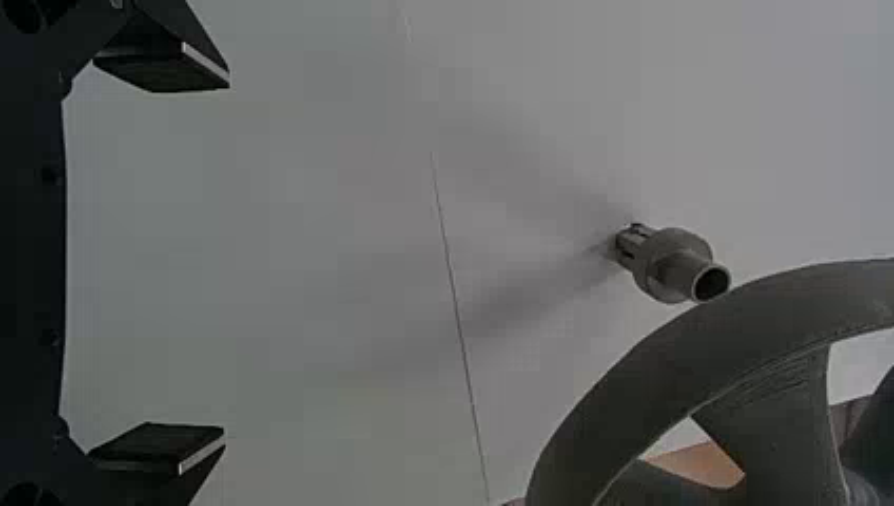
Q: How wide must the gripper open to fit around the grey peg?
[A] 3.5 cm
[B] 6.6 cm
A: B
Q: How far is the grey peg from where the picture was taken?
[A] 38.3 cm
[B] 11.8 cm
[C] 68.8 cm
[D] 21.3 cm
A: A
